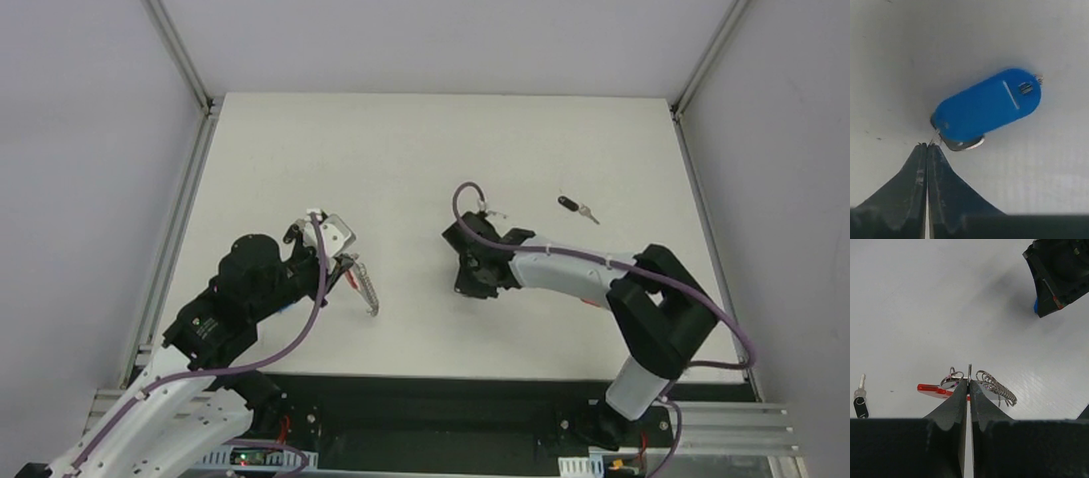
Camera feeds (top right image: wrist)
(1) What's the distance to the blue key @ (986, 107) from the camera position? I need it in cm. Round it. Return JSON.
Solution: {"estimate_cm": 14}
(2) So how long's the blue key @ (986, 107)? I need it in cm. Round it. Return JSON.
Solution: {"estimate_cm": 5}
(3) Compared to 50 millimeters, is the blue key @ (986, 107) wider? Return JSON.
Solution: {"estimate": false}
